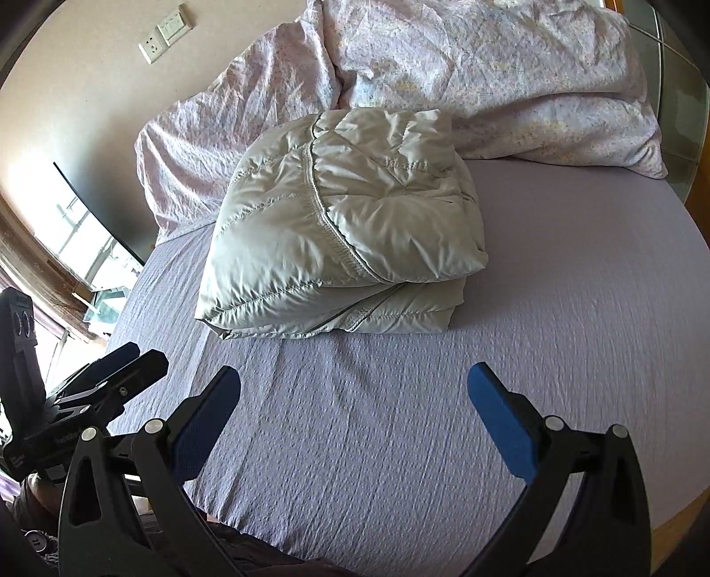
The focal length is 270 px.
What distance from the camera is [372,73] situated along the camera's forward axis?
1.104ft

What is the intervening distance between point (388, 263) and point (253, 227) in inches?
4.80

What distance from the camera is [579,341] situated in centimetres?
16.5

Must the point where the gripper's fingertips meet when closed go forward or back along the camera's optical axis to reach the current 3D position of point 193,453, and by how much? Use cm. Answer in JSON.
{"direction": "back", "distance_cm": 6.4}

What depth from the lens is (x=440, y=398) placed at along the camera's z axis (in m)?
0.185

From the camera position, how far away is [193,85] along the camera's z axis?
453mm

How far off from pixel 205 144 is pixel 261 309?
16.31 inches

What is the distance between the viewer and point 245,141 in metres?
0.413

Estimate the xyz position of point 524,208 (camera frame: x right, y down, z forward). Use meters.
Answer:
(0.209, -0.095, 0.273)

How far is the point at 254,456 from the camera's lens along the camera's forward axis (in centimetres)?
20.1

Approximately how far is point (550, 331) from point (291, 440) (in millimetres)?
235

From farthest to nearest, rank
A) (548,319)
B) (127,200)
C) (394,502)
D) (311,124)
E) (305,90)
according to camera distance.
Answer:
(127,200), (305,90), (311,124), (548,319), (394,502)

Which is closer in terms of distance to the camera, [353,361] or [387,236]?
[387,236]

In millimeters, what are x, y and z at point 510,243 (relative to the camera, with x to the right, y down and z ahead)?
(167, -46, 250)

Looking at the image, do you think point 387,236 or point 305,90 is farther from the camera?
point 305,90

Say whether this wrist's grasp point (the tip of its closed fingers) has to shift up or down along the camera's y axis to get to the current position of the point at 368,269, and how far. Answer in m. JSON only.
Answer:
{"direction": "up", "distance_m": 0.049}

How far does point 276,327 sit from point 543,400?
237mm

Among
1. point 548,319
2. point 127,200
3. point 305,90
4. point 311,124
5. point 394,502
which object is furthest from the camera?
point 127,200

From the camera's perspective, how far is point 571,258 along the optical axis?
0.211m

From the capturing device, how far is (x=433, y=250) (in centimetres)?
17.3

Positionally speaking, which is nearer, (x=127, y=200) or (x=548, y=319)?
(x=548, y=319)

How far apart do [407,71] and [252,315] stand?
40.8 cm

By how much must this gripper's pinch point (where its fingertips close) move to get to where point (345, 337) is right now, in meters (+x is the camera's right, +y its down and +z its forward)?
(-0.006, 0.008, 0.118)

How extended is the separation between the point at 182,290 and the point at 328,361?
13.08 inches

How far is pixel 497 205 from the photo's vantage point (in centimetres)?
29.0

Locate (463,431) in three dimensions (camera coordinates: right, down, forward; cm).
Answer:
(7.9, 10.1, 16.3)

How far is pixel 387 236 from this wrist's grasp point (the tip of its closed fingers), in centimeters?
8.7
